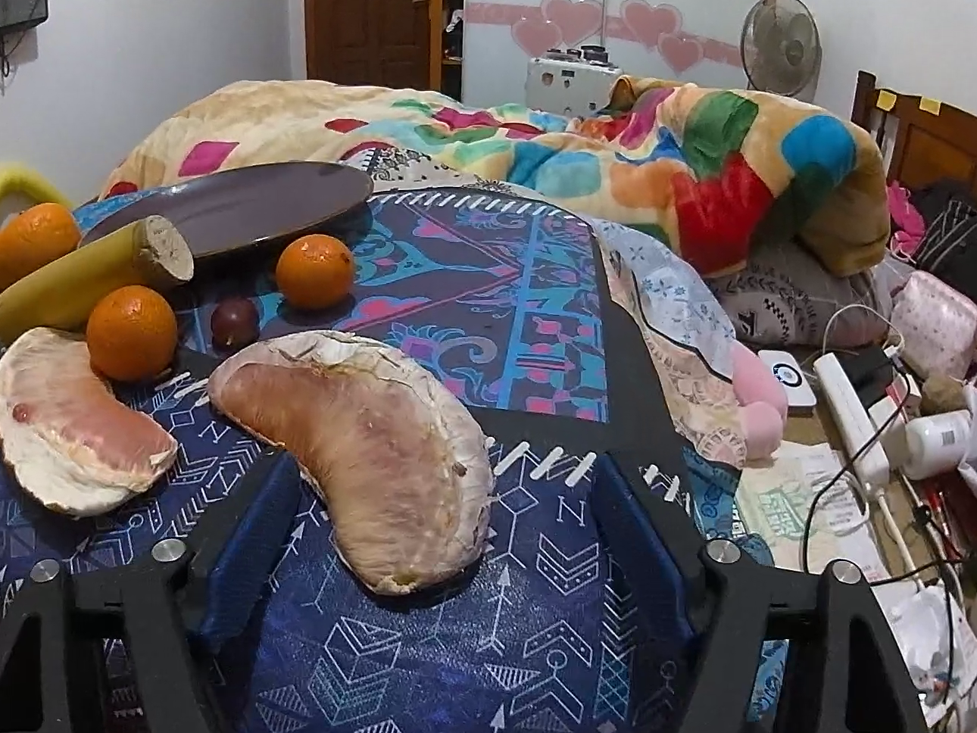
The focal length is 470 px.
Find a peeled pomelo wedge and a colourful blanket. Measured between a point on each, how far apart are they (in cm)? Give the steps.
Peeled pomelo wedge: pixel (394, 457), depth ≈ 10.7 cm
Colourful blanket: pixel (719, 173), depth ≈ 51.2 cm
Offset across the image ≈ 44.9 cm
Depth offset = 51.2 − 10.7 = 40.5 cm
Distance = √(offset across the image² + depth offset²) = √(44.9² + 40.5²) = 60.5 cm
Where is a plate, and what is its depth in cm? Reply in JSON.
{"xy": [222, 211], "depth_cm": 29.3}
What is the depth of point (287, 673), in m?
0.073
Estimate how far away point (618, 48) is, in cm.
163.9
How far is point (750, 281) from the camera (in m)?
0.480
